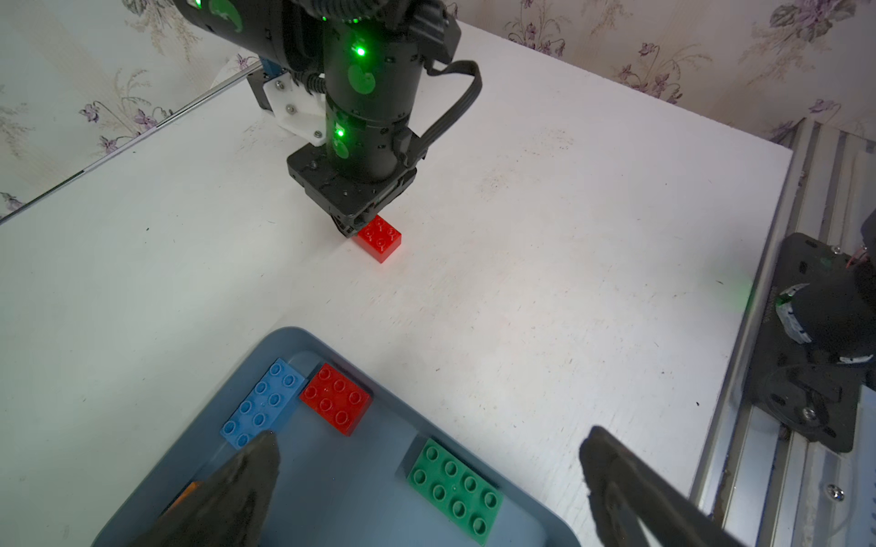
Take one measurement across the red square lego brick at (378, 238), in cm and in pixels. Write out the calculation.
True size ≈ 3.7 cm
Edges: (366, 251), (391, 225)
Size in pixels = sqrt((391 - 366)^2 + (251 - 225)^2) = 36 px
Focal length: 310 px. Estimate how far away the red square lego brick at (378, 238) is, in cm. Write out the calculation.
Distance = focal length * true size / size in pixels = 310 * 3.7 / 36 = 31.9 cm
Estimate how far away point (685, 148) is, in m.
0.401
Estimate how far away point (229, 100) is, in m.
0.463
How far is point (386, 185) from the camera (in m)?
0.234
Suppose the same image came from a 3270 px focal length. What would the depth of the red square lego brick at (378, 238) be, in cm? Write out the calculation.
Distance = focal length * true size / size in pixels = 3270 * 3.7 / 36 = 336.1 cm
